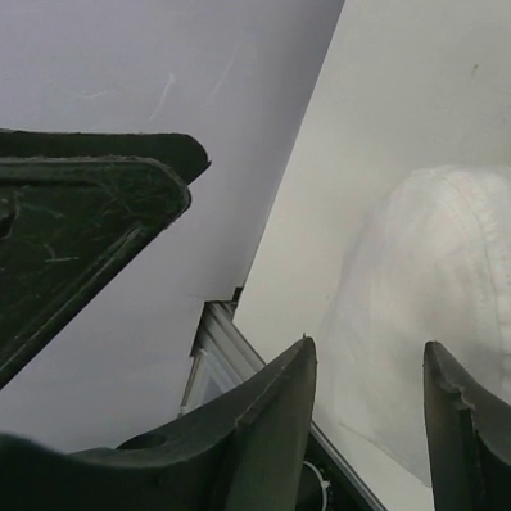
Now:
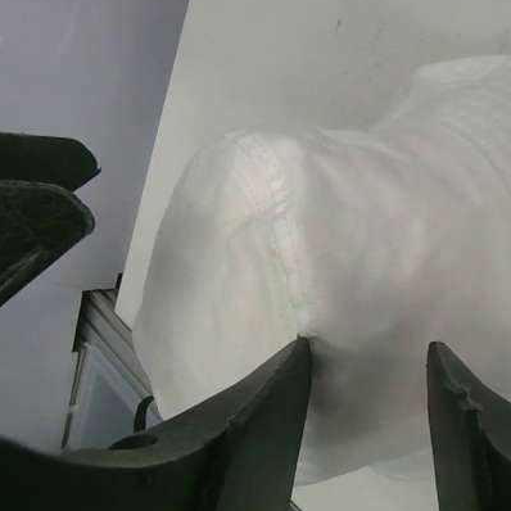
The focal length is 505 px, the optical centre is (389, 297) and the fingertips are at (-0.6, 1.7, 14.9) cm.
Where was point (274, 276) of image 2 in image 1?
[483, 296]
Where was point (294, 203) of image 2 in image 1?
[507, 232]
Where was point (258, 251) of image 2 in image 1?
[469, 273]
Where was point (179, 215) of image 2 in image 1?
[383, 238]
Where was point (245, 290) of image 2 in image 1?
[453, 307]
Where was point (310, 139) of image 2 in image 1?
[510, 176]
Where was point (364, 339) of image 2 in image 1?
out of view
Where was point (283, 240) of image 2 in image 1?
[496, 265]
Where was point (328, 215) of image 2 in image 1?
out of view
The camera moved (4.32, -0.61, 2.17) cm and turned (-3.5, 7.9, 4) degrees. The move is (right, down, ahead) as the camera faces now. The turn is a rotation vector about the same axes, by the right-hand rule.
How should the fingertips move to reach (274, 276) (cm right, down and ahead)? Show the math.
Same point in image 1: (483, 296)
Lens distortion: small
Corrected for the turn = (483, 296) rotated by (3.5, -7.9, -4) degrees = (411, 261)
Parallax in x = 411 − 274 = 137 px
Pixels from centre = 411 − 389 = 22 px
Depth = (focal length × move right − pixels from centre × move ahead) / parallax = (505 × 4.32 − 22 × 2.17) / 137 = (2181.6 − 47.74) / 137 = 2133.86 / 137 = 15.6 cm
Right of the camera = (x − centre x) × depth / focal length = (274 − 389) × 15.6 / 505 = -3.6 cm
Down from the camera = (y − centre y) × depth / focal length = (276 − 297) × 15.6 / 505 = -0.6 cm
From the fingertips = (right, down, depth) − fingertips = (-3.6, -0.6, 15.6) − (-0.6, 1.7, 14.9) = (-3.0, -2.3, 0.7) cm
Would the fingertips close on that exact spot? no
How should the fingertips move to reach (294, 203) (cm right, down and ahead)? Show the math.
Same point in image 1: (507, 232)
Lens distortion: small
Corrected for the turn = (507, 232) rotated by (3.5, -7.9, -4) degrees = (430, 196)
Parallax in x = 430 − 294 = 136 px
Pixels from centre = 430 − 389 = 41 px
Depth = (focal length × move right − pixels from centre × move ahead) / parallax = (505 × 4.32 − 41 × 2.17) / 136 = (2181.6 − 88.97) / 136 = 2092.63 / 136 = 15.4 cm
Right of the camera = (x − centre x) × depth / focal length = (294 − 389) × 15.4 / 505 = -2.9 cm
Down from the camera = (y − centre y) × depth / focal length = (203 − 297) × 15.4 / 505 = -2.9 cm
From the fingertips = (right, down, depth) − fingertips = (-2.9, -2.9, 15.4) − (-0.6, 1.7, 14.9) = (-2.3, -4.6, 0.5) cm
Would the fingertips close on that exact spot? no
